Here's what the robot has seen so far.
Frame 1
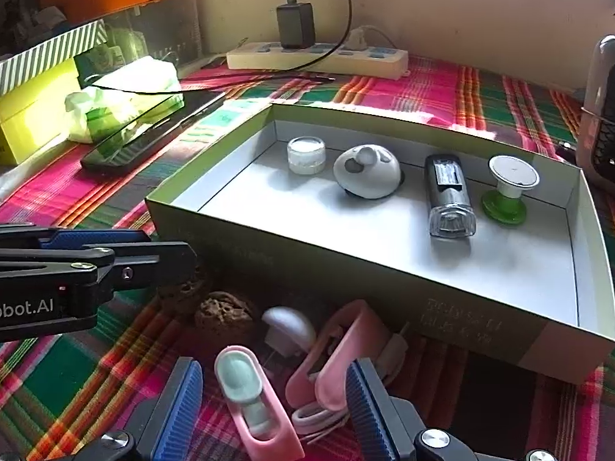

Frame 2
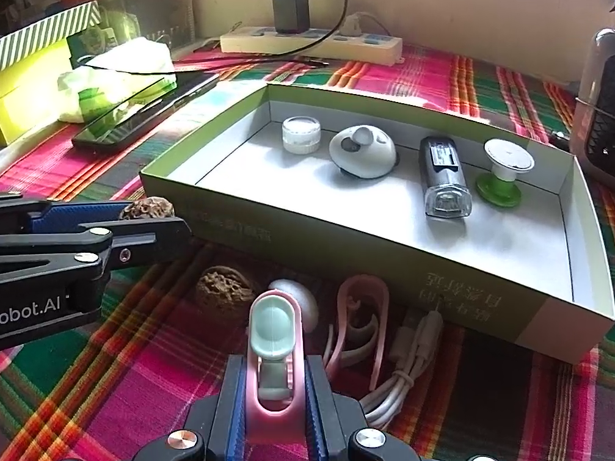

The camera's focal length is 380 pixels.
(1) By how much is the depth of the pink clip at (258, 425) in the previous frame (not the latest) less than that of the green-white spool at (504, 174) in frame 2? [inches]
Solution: 2.6 in.
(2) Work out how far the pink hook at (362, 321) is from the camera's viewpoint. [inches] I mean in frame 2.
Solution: 5.9 in.
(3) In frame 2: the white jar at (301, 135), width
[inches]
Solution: 1.1 in.
